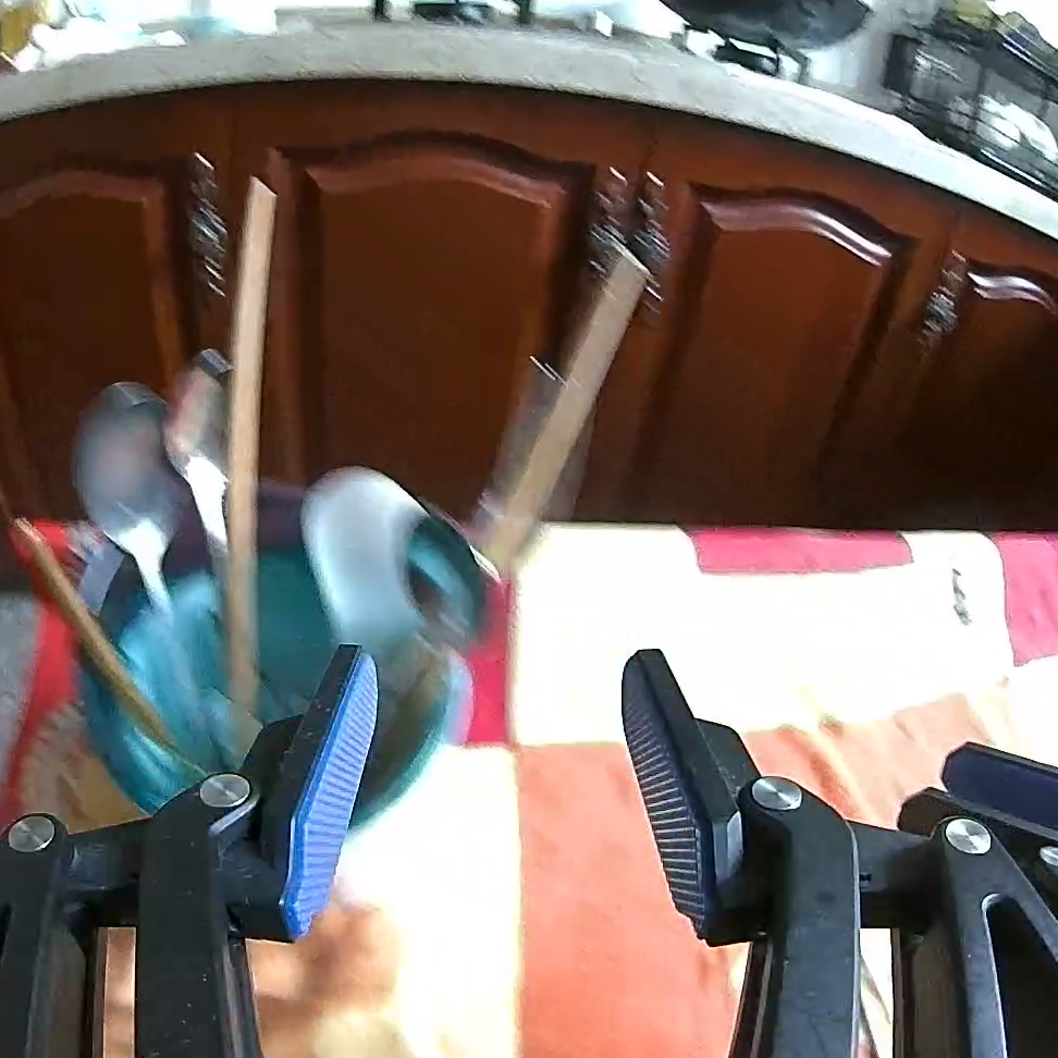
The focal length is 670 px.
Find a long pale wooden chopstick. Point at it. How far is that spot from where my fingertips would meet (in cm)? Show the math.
Where the fingertips would meet: at (493, 684), depth ≈ 13.1 cm
Long pale wooden chopstick: at (610, 315), depth ≈ 15.7 cm
Ahead = object depth - fingertip depth = 15.7 - 13.1 = 2.6 cm
Right of the fingertips ≈ 2.8 cm
Down from the fingertips ≈ -8.2 cm
Straight-line distance = √(ahead² + right² + down²) = √(2.6² + 2.8² + (-8.2)²) = 9.0 cm
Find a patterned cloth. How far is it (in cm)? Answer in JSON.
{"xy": [501, 1022], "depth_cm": 20.5}
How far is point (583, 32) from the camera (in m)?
0.582
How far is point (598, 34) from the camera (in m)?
0.584
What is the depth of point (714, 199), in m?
0.599
